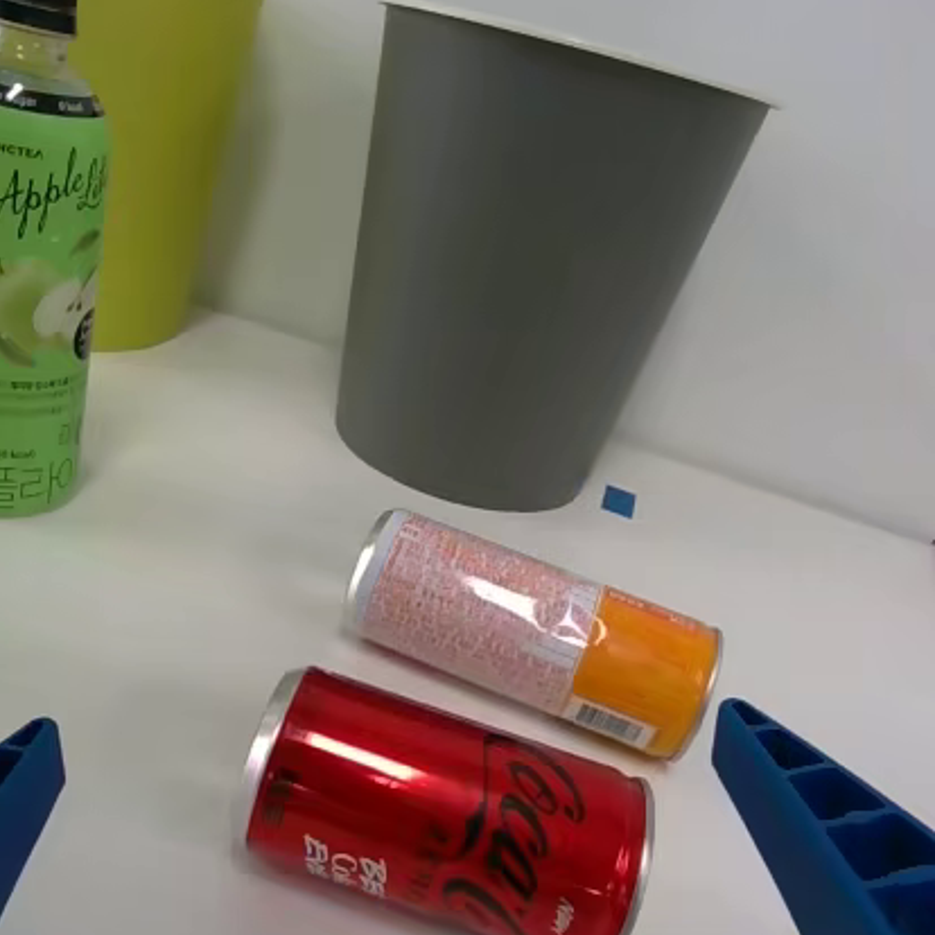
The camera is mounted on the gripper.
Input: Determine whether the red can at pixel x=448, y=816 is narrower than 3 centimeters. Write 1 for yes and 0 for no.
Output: 0
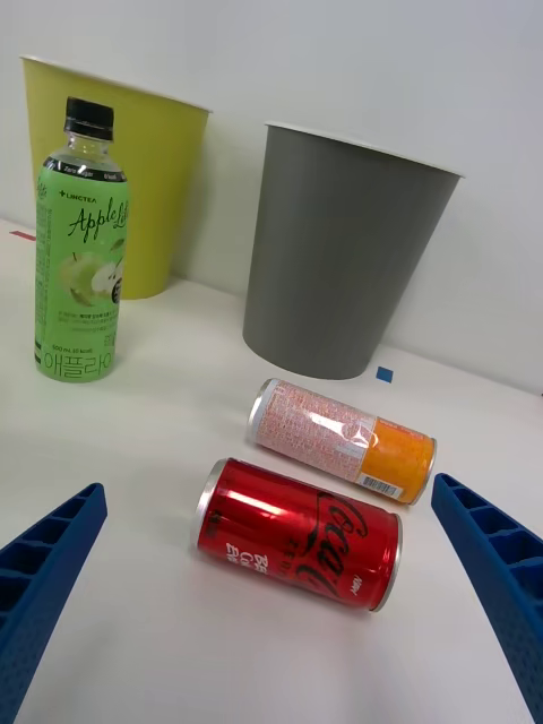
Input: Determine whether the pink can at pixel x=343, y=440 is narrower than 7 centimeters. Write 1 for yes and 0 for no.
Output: 1
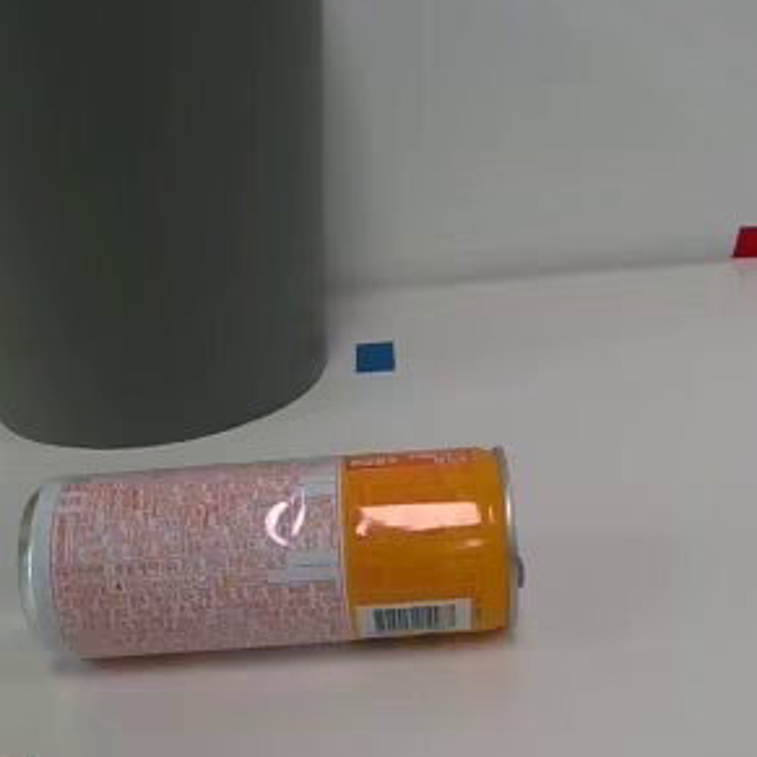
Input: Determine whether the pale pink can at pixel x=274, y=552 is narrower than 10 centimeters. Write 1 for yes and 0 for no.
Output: 1
